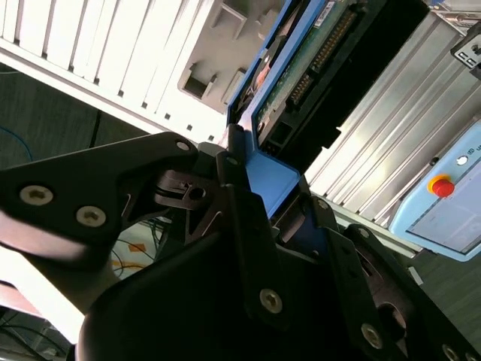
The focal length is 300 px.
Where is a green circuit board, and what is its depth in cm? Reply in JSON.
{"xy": [312, 56], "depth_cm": 11.9}
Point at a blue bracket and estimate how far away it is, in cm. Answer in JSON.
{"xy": [274, 177], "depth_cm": 13.3}
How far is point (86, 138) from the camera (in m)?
1.40
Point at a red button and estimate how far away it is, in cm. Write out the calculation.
Position in the image: (441, 186)
Edge pixels: (433, 194), (449, 178)
Span in the image = sqrt((449 - 433)^2 + (194 - 178)^2) = 23 px
Real span: about 3.6 cm
Depth = focal length * real span / span in the image = 300 * 3.6 / 23 = 47.0 cm
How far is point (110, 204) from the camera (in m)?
0.07
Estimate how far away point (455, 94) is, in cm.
45.9
